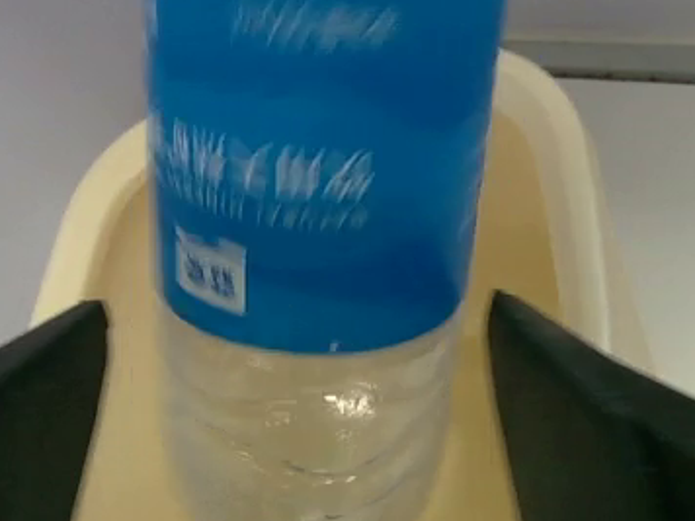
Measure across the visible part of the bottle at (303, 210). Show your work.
Real size ≈ 6.0 cm
Edge pixels: (157, 210), (475, 210)
Size in pixels = 475 − 157 = 318 px
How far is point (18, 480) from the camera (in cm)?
10.5
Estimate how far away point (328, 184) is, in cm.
13.0
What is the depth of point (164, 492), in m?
0.296
